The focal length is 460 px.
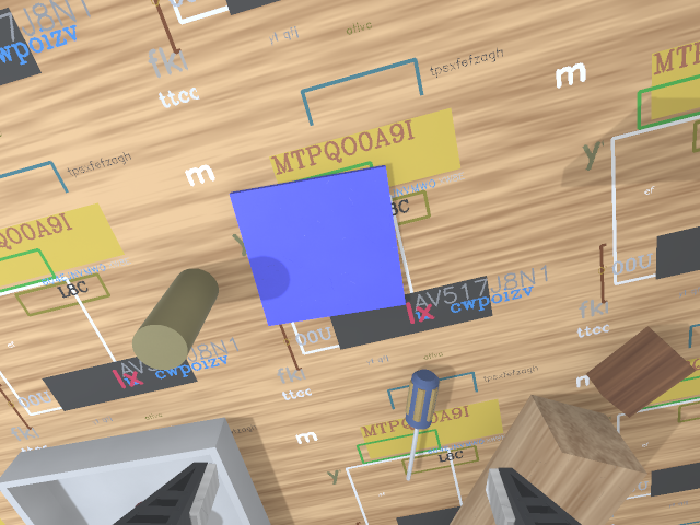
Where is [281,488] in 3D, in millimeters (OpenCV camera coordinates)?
(-54, 178, 365)

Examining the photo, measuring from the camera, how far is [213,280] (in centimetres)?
28.3

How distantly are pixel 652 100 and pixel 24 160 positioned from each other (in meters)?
0.339

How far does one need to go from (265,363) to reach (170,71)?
0.186 metres

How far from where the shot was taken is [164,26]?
22.7cm

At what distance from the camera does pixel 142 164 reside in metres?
0.255

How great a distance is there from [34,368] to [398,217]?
265mm

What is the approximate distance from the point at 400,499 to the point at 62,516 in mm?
269

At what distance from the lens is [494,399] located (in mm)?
329

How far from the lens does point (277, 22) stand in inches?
8.91

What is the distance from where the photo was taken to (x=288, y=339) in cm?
30.5

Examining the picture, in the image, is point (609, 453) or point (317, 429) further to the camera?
point (317, 429)

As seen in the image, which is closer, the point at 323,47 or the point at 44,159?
the point at 323,47

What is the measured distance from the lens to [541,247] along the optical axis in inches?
10.97

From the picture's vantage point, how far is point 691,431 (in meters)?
0.343

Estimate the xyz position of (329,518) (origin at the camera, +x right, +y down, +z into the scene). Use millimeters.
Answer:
(-17, 211, 380)

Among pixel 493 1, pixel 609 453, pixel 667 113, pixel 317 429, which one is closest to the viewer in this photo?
pixel 493 1

